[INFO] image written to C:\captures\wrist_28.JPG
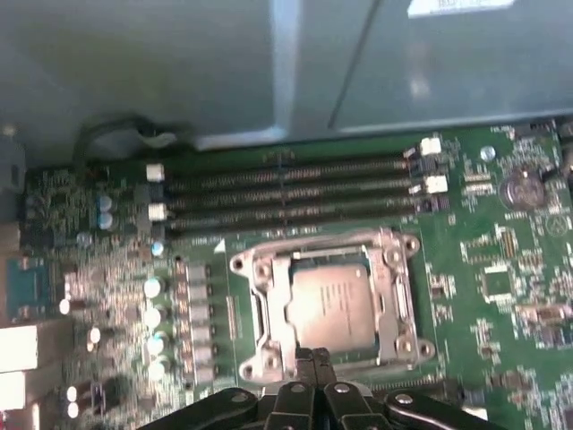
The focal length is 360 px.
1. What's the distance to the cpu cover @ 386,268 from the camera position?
I'd estimate 7.3 in.
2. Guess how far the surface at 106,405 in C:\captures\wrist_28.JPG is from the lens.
Somewhere near 6.7 in.
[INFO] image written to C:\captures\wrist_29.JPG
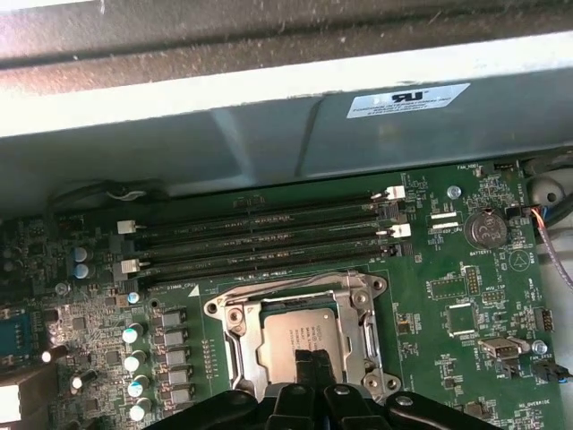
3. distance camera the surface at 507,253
8.1 in.
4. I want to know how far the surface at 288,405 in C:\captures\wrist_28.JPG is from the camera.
3.7 in, roughly.
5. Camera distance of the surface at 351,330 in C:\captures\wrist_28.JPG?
Looks like 7.1 in.
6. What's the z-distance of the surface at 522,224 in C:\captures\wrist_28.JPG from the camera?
Close to 7.8 in.
